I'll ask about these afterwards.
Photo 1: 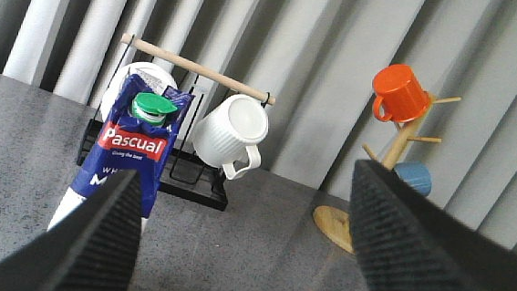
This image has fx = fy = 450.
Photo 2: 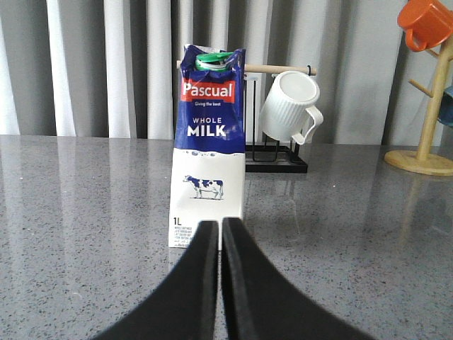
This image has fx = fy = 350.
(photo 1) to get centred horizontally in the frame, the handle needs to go right.
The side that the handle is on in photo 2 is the right.
